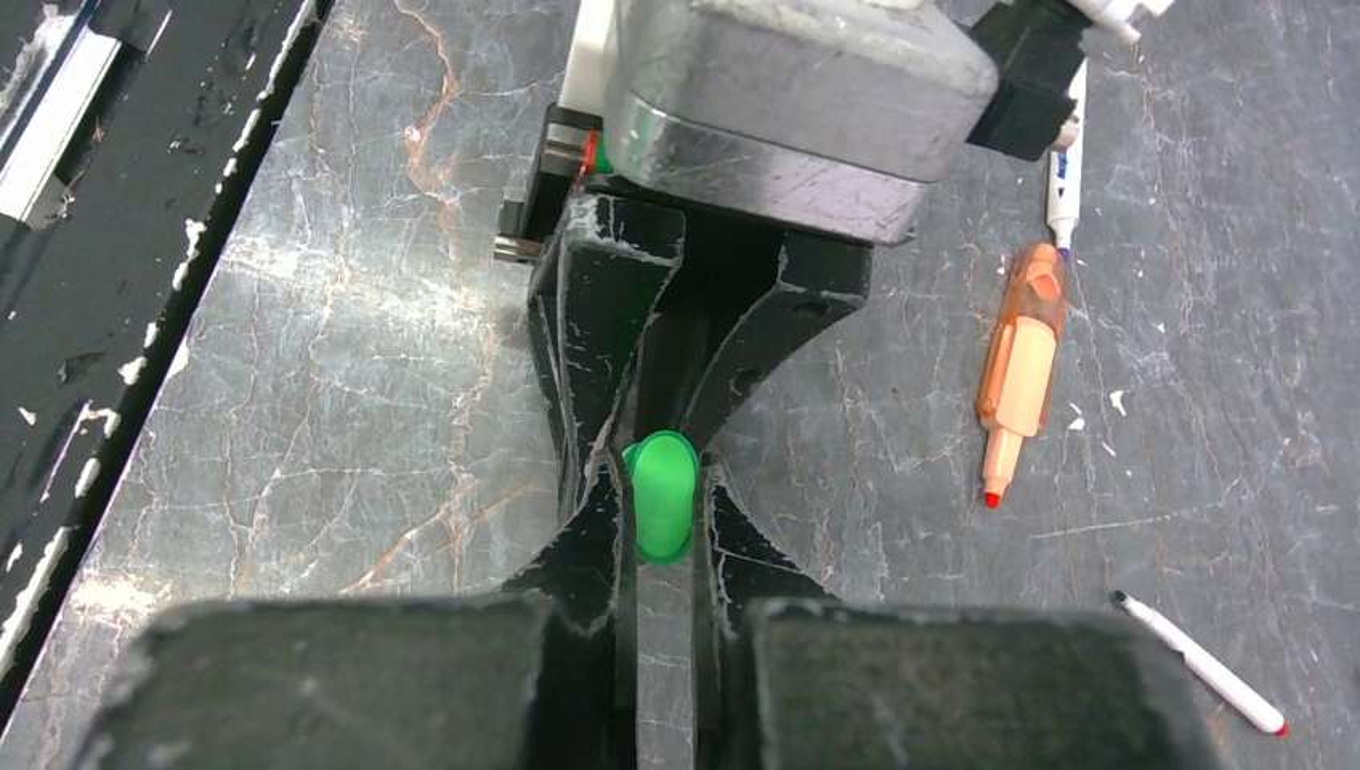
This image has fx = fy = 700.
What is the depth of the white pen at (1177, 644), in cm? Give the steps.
Actual size ≈ 8.5 cm
Opposite edges: (1114, 591), (1286, 734)
Size in pixels = √((1286 − 1114)² + (734 − 591)²) = 224 px
Distance = focal length × actual size / size in pixels = 700 × 8.5 / 224 = 26.6 cm
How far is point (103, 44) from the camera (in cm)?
23.1
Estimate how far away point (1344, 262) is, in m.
0.331
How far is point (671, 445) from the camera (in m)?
0.137
